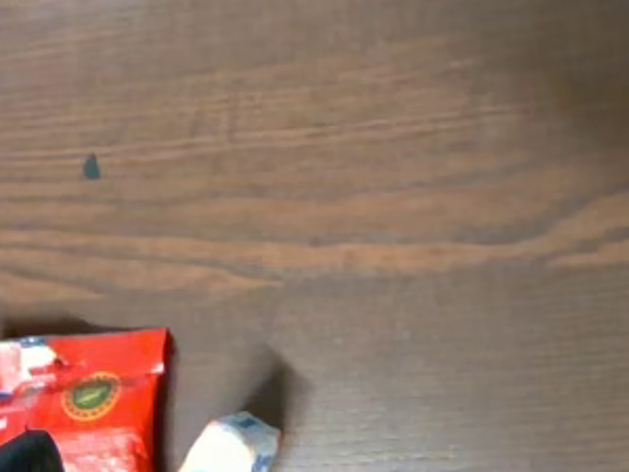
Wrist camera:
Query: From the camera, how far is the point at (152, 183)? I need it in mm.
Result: approximately 404 millimeters
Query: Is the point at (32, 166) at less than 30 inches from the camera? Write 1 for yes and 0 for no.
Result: 1
